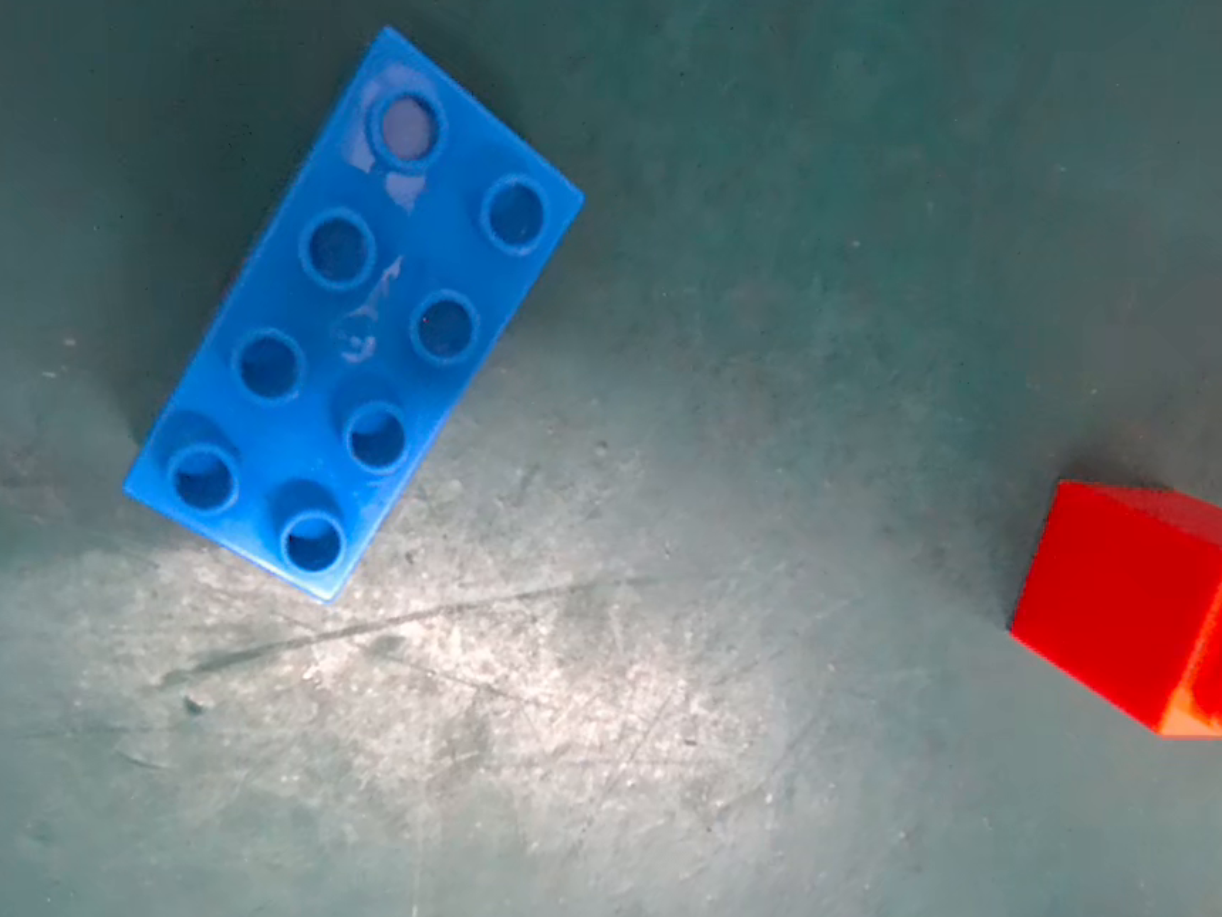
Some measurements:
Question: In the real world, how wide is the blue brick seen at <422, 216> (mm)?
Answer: Somewhere near 31 millimetres.

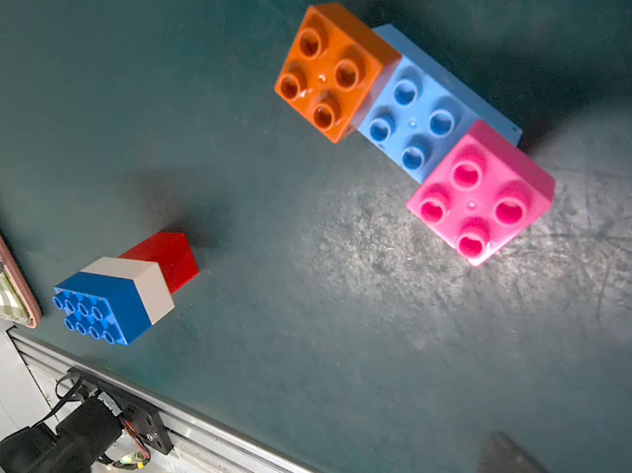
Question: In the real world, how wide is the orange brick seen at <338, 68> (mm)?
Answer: Somewhere near 31 millimetres.

